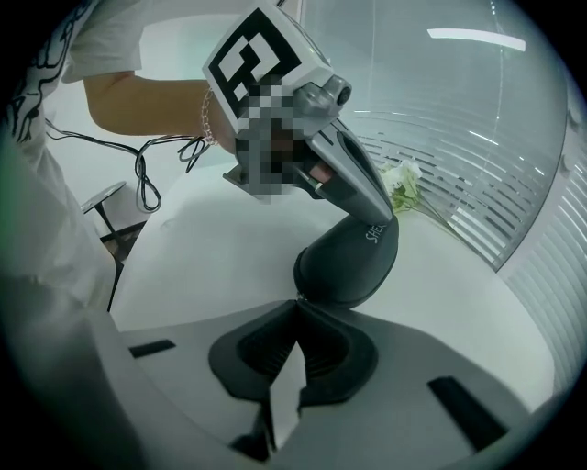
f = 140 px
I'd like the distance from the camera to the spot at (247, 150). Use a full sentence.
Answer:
The distance from the camera to the spot at (247, 150) is 0.107 metres.
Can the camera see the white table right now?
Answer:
yes
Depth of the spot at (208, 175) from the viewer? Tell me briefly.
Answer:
The depth at the spot at (208, 175) is 0.374 metres.
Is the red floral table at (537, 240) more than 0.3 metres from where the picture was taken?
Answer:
I can't tell, because I don't see any red floral table.
